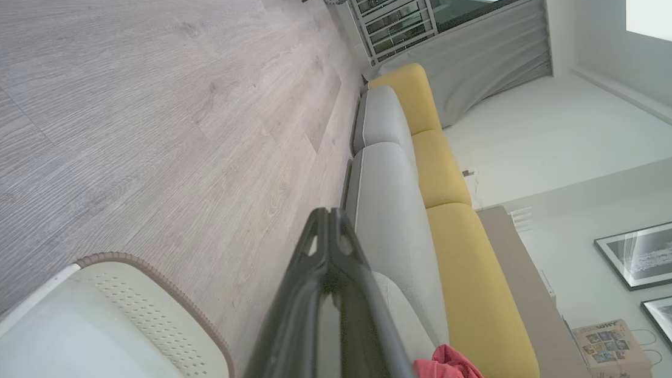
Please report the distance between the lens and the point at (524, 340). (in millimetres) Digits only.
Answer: 1266
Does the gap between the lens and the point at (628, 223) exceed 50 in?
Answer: Yes
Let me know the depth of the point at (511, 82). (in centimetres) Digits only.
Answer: 361.7
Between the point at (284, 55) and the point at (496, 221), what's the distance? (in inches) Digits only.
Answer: 70.7
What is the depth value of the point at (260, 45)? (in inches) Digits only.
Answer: 47.1
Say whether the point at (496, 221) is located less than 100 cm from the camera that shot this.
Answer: No
